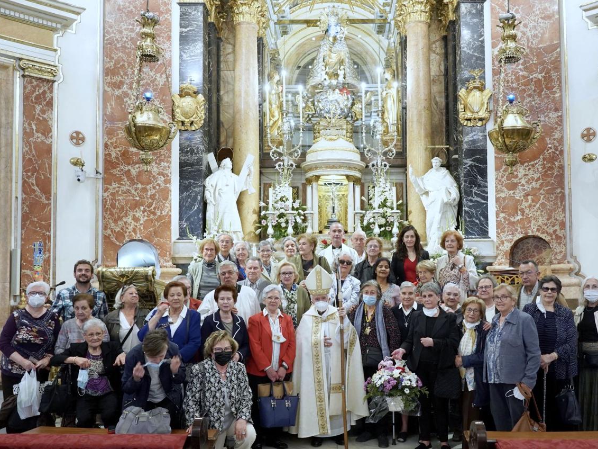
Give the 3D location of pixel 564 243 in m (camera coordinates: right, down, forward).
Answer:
(4.59, 0.33, 11.23)

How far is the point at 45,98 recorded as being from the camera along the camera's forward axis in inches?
413

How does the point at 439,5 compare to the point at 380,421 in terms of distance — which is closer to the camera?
the point at 380,421

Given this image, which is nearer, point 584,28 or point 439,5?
point 584,28

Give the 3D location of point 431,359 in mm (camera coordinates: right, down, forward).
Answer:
(1238, 1261, 6113)

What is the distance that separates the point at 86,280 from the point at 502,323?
13.2 feet

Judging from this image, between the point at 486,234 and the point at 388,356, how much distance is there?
19.3 feet

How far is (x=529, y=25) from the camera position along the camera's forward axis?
1153cm

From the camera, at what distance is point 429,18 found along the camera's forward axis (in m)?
13.4

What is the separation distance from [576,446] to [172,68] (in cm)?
981

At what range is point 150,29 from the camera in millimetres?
10298

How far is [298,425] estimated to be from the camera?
6.28 m

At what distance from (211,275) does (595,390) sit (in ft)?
13.9

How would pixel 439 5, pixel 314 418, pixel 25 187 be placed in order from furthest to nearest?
pixel 439 5
pixel 25 187
pixel 314 418

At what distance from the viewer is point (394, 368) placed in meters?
6.10

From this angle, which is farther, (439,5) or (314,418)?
(439,5)

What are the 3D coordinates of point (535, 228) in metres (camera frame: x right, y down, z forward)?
(4.14, 0.07, 11.37)

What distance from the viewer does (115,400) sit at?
577 cm

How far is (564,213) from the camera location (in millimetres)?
11246

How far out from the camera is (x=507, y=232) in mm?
11487

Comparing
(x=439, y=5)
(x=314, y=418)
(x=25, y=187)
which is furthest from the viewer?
(x=439, y=5)

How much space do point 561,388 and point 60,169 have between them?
8.30m

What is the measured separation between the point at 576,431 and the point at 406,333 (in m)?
1.86
